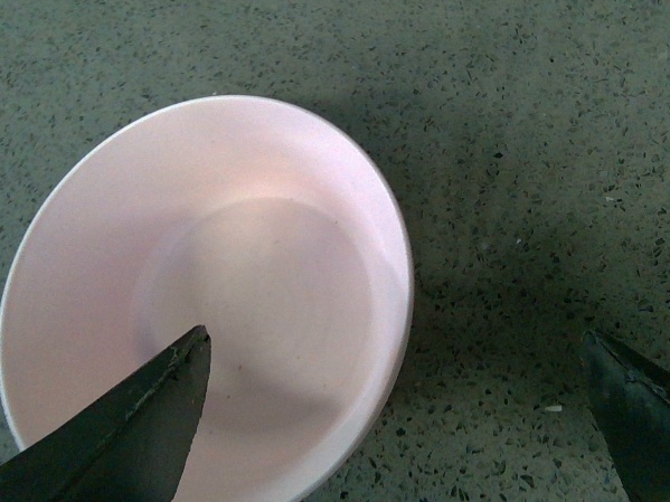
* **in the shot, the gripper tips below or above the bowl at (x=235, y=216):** below
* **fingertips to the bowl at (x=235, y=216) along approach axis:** 7.9 cm
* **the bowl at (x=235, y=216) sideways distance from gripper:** 5.6 cm to the left
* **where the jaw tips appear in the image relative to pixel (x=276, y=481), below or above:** above
